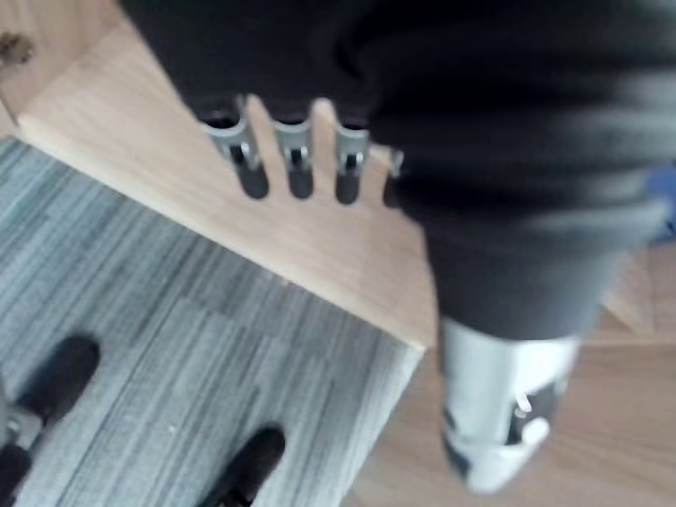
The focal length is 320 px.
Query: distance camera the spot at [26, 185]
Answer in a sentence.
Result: Measured from the camera, the spot at [26, 185] is 0.476 metres away.
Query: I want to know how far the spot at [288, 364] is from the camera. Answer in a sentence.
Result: From where the picture was taken, the spot at [288, 364] is about 0.623 metres away.
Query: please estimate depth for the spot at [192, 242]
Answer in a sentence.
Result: The camera sees the spot at [192, 242] at a depth of 0.575 metres.
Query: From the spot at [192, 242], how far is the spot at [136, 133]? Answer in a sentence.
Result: As the crow flies, the spot at [192, 242] to the spot at [136, 133] is 0.188 metres.
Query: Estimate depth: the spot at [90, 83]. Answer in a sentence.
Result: The camera is separated from the spot at [90, 83] by 0.480 metres.
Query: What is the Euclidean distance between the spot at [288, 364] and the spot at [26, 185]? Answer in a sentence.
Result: Taking depth into account, the spot at [288, 364] and the spot at [26, 185] are 0.506 metres apart.
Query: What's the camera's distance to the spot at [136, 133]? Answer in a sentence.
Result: The spot at [136, 133] lies at roughly 0.500 metres from the camera.
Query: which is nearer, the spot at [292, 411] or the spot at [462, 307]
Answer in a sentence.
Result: Between the spot at [292, 411] and the spot at [462, 307], the one closer to the camera is the spot at [462, 307].
